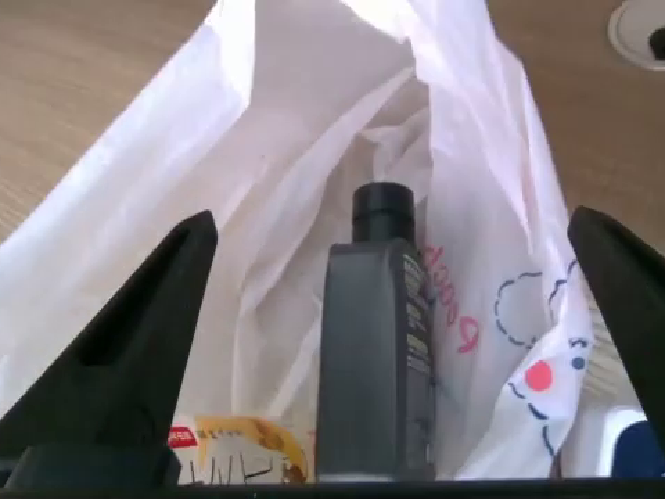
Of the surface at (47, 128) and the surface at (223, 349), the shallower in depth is the surface at (223, 349).
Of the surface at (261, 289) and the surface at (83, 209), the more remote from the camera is the surface at (261, 289).
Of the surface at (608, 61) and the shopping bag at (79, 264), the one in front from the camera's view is the shopping bag at (79, 264).
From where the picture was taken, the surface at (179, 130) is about 0.23 meters away.
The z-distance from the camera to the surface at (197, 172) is 0.24 meters.
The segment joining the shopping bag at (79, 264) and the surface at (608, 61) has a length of 0.31 meters.
